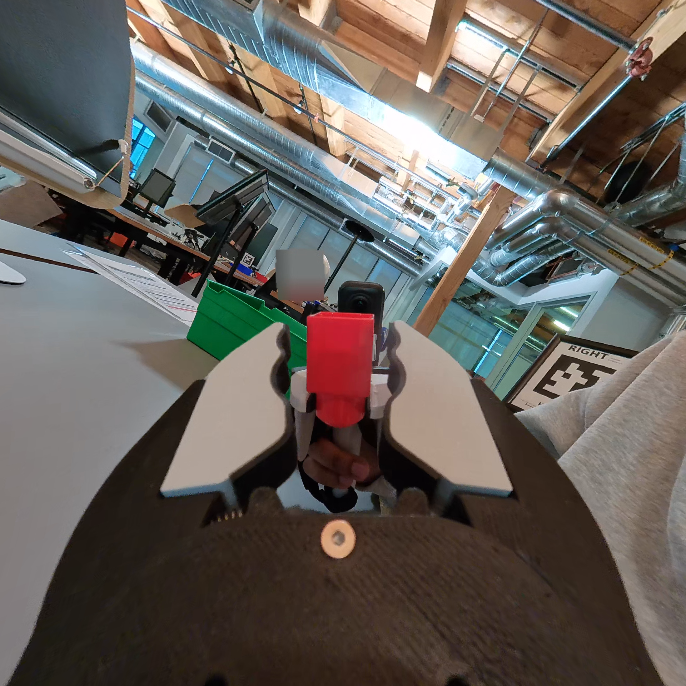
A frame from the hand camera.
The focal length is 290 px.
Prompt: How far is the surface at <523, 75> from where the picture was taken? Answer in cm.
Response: About 245.3 cm from the camera.

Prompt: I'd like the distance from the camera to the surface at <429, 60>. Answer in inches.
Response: It's 93.5 in away.

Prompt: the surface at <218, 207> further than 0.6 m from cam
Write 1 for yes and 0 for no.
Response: 1

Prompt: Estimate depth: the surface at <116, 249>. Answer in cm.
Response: About 415.5 cm from the camera.

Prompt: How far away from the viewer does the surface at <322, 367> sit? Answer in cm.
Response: Depth: 13.7 cm.

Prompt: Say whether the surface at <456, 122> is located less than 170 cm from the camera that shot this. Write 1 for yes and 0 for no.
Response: 0

